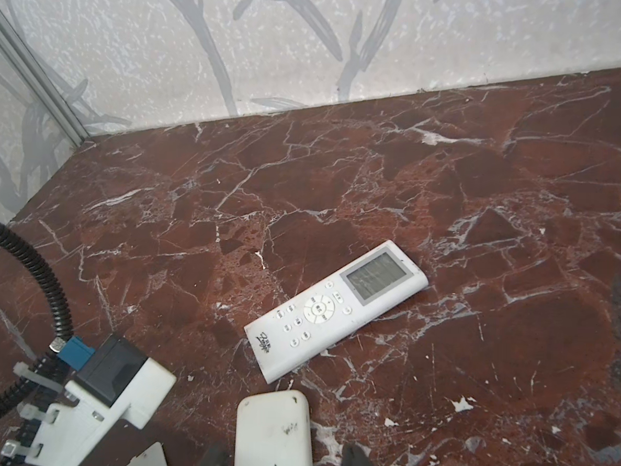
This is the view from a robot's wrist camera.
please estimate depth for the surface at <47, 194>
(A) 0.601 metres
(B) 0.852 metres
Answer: (A)
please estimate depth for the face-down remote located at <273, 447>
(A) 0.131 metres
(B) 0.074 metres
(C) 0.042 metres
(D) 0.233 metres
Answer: (D)
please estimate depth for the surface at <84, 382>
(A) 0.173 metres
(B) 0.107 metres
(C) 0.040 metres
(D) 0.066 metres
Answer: (A)
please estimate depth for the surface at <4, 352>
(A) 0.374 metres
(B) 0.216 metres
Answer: (A)
